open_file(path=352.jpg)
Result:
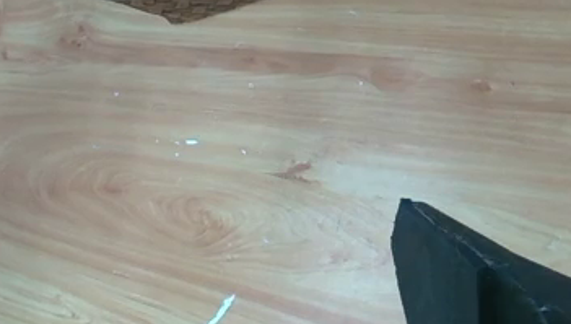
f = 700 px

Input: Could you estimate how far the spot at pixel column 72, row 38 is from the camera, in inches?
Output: About 19.0 inches.
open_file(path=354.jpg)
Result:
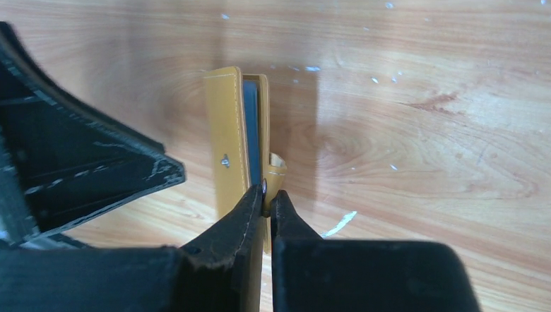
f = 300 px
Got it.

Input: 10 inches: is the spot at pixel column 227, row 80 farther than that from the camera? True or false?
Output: False
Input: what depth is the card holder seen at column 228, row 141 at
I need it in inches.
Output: About 6.6 inches from the camera.
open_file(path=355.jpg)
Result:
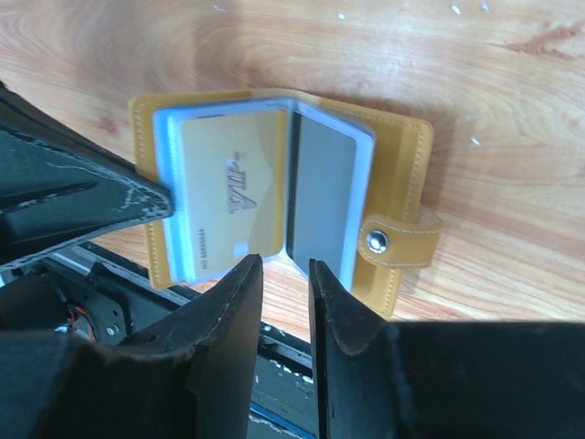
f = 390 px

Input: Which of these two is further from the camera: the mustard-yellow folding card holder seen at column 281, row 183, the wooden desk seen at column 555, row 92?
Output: The mustard-yellow folding card holder sits farther back.
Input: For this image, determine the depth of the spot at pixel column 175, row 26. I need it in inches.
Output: Roughly 8.6 inches.
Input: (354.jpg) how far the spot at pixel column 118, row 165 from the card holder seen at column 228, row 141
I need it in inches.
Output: Looks like 2.4 inches.
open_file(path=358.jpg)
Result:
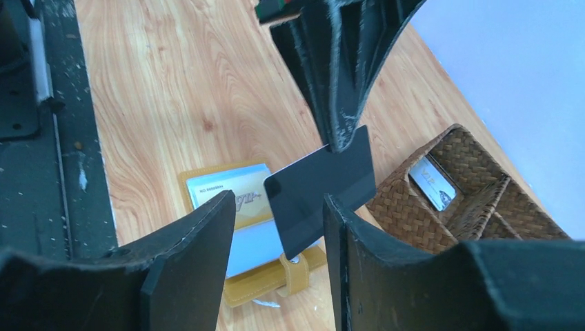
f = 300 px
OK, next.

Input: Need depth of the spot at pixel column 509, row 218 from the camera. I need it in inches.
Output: Somewhere near 17.7 inches.
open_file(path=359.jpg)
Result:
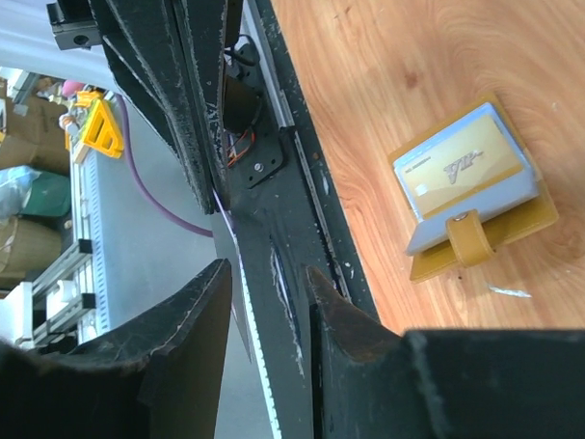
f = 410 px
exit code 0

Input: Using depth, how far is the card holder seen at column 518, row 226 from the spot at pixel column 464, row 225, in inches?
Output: Roughly 1.3 inches in a straight line.
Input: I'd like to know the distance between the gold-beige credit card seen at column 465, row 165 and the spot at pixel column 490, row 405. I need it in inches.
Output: My estimate is 13.3 inches.
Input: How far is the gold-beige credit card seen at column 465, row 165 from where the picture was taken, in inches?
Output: That's 13.3 inches.
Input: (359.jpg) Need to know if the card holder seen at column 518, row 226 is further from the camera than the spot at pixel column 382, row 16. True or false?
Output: False
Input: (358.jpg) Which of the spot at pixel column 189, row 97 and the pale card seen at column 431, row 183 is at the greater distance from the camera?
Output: The pale card seen at column 431, row 183 is the more distant one.
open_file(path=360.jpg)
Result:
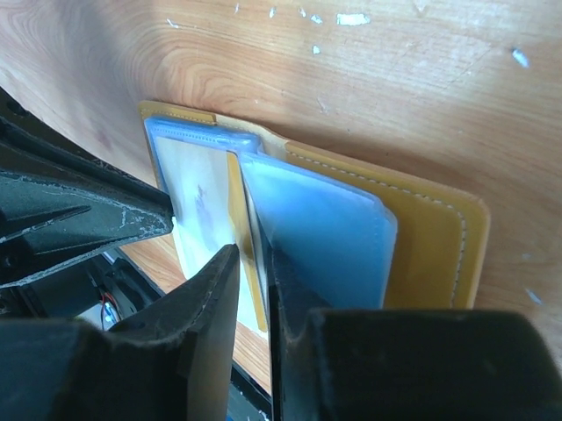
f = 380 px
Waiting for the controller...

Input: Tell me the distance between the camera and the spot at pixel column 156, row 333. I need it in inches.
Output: Depth: 2.7 inches.
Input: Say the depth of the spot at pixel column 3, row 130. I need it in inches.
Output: It's about 5.8 inches away.
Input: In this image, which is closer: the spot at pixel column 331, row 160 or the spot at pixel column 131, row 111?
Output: The spot at pixel column 331, row 160 is closer.
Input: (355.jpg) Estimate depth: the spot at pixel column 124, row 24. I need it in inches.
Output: 9.2 inches from the camera.
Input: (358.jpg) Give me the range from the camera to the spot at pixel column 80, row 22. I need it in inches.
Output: Roughly 14.2 inches.
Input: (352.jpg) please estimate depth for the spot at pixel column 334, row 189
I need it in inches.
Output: About 15.6 inches from the camera.
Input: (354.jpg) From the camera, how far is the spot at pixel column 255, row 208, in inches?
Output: It's 4.5 inches away.
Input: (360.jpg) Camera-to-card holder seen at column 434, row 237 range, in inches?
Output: 3.8 inches from the camera.
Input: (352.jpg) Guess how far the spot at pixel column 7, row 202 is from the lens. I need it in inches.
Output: 19.9 inches or so.
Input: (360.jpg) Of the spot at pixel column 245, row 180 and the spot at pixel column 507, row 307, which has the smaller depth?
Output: the spot at pixel column 507, row 307
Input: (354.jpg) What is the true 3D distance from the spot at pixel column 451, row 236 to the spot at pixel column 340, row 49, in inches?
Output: approx 5.2 inches
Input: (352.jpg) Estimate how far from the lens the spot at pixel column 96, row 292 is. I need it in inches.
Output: Roughly 18.4 inches from the viewpoint.
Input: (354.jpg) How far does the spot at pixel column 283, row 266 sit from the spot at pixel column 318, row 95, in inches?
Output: About 6.6 inches apart.
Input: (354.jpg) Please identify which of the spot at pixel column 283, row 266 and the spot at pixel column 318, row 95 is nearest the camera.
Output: Looks like the spot at pixel column 283, row 266.
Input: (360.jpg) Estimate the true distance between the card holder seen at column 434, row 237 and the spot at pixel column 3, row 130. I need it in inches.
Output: About 6.5 inches.
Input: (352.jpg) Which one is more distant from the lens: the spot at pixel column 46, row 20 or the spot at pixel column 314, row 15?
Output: I'd go with the spot at pixel column 46, row 20.
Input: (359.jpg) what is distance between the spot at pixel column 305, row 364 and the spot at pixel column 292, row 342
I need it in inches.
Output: About 1.1 inches, straight-line.
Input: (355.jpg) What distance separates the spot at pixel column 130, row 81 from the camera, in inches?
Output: Estimated at 9.8 inches.
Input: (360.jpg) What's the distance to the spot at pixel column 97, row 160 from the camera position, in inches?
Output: That's 6.5 inches.
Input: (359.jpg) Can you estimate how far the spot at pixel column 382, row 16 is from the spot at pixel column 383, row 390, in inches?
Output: Around 17.8 inches.
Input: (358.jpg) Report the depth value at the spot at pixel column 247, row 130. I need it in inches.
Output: Approximately 14.9 inches.
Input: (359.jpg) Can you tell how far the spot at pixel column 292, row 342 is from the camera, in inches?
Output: That's 17.2 inches.
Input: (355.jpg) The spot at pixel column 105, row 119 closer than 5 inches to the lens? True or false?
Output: False
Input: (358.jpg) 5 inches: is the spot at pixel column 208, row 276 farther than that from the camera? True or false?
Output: False
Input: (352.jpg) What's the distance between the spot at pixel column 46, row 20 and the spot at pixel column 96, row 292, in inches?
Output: It's about 7.9 inches.
